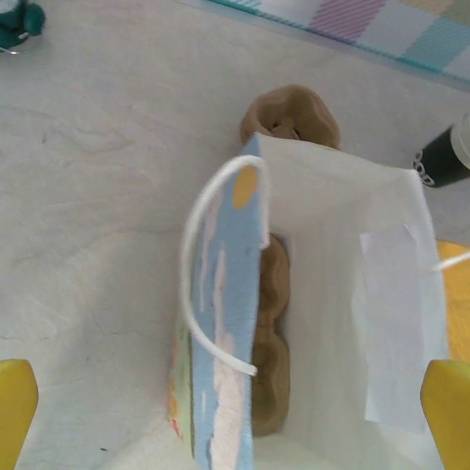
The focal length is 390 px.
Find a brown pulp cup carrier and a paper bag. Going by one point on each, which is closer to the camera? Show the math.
Brown pulp cup carrier: pixel (269, 354), depth ≈ 41.2 cm
Paper bag: pixel (363, 327), depth ≈ 28.3 cm
Compare the depths: 28.3 < 41.2
Closer: paper bag
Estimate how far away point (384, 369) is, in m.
0.26
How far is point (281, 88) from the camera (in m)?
0.47
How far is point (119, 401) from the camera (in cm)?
41.2
